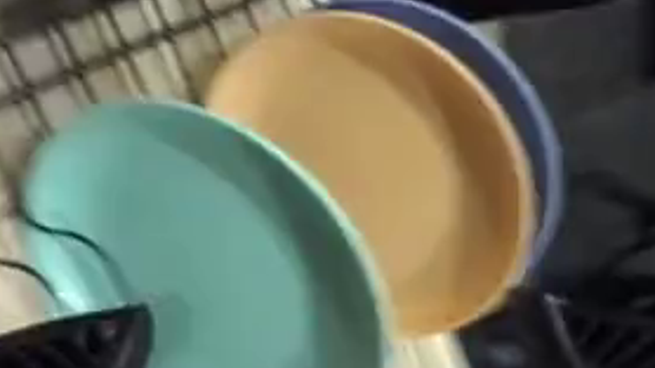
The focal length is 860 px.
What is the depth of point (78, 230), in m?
0.381
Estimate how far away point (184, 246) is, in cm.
35.8
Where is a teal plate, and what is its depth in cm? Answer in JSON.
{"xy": [210, 277], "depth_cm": 35.8}
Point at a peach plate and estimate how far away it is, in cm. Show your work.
Location: (385, 159)
Endpoints: (283, 23), (508, 286)
Span in the image = √((508 - 283)² + (286 - 23)²) = 346 px
Physical span ≈ 16.6 cm
Distance = focal length · physical span / span in the image = 860 · 16.6 / 346 = 41.3 cm
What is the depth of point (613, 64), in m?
2.932
